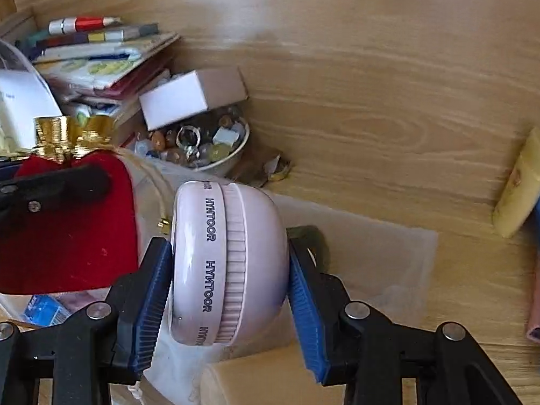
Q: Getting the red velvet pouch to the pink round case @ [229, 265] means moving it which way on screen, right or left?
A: right
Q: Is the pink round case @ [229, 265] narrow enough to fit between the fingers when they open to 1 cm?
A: nope
